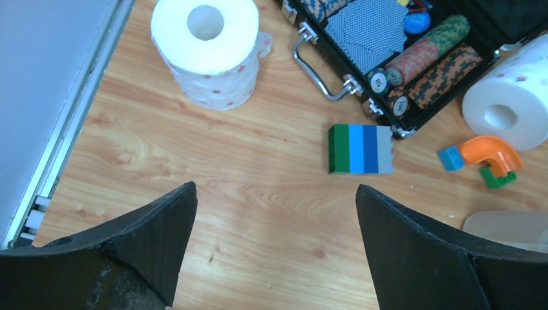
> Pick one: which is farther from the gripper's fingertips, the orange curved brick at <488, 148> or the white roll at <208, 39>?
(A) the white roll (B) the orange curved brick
B
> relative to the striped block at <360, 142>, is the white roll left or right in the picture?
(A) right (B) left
B
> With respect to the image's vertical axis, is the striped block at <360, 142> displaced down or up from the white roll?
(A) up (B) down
B
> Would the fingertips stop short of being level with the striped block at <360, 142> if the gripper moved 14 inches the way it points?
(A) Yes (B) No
B
